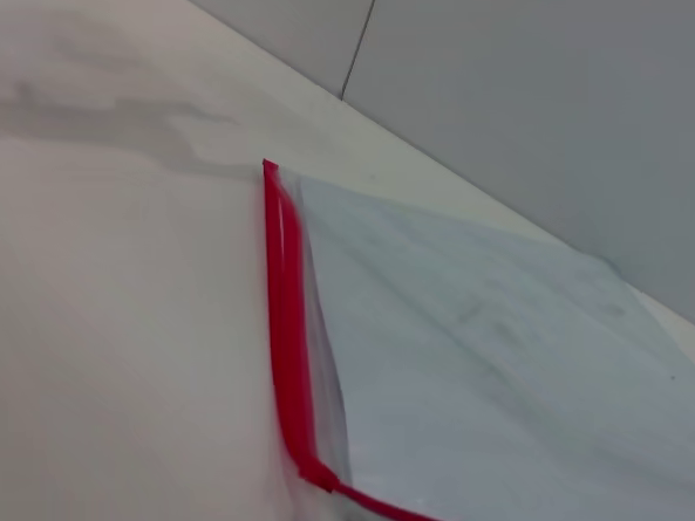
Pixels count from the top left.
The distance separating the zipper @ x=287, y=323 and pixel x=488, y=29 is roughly 31.7 cm.
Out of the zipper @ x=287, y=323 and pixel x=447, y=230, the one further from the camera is pixel x=447, y=230.
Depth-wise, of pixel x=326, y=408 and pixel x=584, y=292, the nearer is pixel x=326, y=408.
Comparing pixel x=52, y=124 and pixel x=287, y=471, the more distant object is pixel x=52, y=124.
